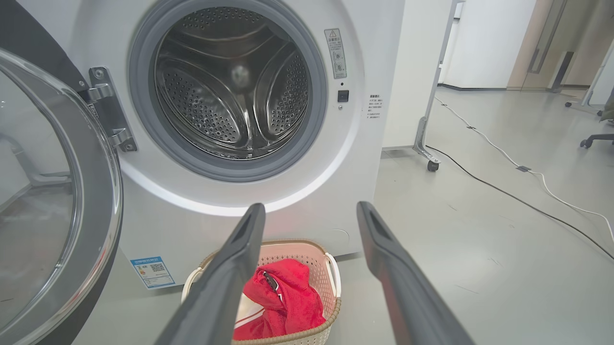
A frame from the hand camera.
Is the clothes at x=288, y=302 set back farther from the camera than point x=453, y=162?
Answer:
Nope
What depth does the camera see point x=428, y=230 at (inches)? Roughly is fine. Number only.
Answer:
31
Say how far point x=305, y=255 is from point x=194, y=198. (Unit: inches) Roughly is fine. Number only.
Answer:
11
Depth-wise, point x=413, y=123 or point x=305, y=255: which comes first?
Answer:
point x=305, y=255
